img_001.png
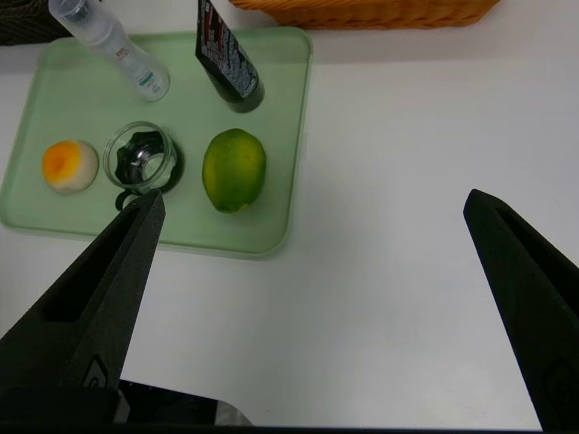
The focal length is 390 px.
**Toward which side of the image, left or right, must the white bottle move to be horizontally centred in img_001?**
Right.

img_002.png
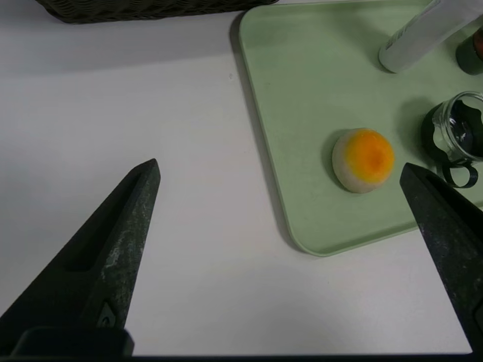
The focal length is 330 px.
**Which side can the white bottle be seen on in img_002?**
Right.

